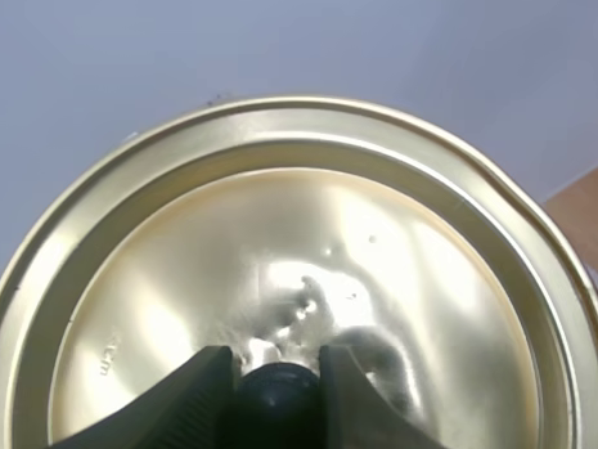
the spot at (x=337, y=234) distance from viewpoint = 14.7 centimetres.
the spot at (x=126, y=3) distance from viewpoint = 23.5 centimetres.
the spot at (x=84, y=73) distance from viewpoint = 24.6 centimetres.
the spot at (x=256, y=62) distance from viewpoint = 28.3 centimetres.
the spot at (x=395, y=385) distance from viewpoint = 13.5 centimetres.
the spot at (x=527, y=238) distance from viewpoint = 12.8 centimetres.
